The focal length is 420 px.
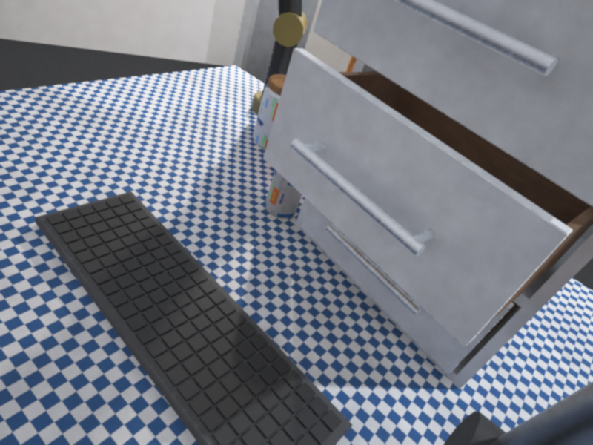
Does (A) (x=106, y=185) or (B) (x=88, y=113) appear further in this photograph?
(B) (x=88, y=113)

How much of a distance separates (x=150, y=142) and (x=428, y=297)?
1.875 ft

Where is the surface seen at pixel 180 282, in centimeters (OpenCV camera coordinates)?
(-14.0, 7.2, 51.0)

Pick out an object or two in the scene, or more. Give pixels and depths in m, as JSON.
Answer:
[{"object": "keyboard", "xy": [189, 330], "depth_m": 0.463}]

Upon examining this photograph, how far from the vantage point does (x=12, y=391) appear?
0.382 meters

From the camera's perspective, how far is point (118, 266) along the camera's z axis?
50.1cm

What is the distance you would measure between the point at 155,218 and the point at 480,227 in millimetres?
429

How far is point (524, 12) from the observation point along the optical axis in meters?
0.282

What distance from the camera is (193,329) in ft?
1.526

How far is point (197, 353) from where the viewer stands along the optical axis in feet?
1.469

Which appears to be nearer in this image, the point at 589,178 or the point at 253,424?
the point at 589,178

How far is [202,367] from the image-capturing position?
1.427 feet

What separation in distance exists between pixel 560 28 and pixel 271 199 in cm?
46.1

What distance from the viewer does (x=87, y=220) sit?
1.780ft

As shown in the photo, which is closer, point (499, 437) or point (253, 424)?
point (499, 437)

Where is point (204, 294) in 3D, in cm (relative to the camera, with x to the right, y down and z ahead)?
(-11.1, 8.6, 50.6)

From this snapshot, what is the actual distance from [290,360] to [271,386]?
0.144 ft

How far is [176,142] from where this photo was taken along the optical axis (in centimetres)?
77.4
